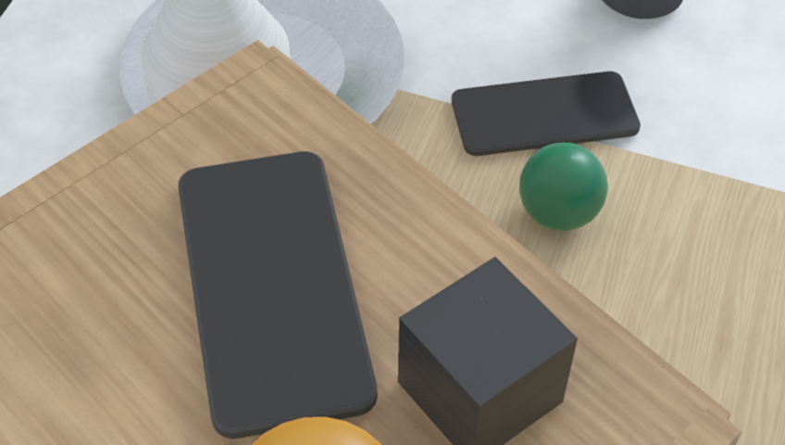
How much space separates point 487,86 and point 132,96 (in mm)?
292

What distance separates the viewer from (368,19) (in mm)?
1069

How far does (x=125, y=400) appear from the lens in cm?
51.6

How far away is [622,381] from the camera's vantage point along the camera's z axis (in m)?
0.523

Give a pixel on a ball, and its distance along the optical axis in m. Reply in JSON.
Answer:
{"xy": [563, 186], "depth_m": 0.897}

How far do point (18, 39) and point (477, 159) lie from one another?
416mm

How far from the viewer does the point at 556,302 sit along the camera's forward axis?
0.548m

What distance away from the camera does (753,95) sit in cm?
103.8

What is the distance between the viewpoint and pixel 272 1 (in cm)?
109.2

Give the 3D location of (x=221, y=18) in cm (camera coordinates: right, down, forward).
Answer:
(-9.5, -11.4, 68.8)

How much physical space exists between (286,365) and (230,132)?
143mm

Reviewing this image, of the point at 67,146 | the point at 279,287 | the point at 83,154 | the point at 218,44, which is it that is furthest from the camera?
the point at 67,146

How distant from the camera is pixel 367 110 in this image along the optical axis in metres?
1.000

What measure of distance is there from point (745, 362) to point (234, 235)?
0.461m

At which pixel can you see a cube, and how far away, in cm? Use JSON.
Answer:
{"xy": [484, 357], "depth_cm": 47.2}

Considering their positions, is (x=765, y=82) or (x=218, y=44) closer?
(x=218, y=44)

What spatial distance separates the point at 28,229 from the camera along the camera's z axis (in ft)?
1.873

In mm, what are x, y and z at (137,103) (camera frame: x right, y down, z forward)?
(-207, -97, 1001)

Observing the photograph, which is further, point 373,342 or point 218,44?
point 218,44
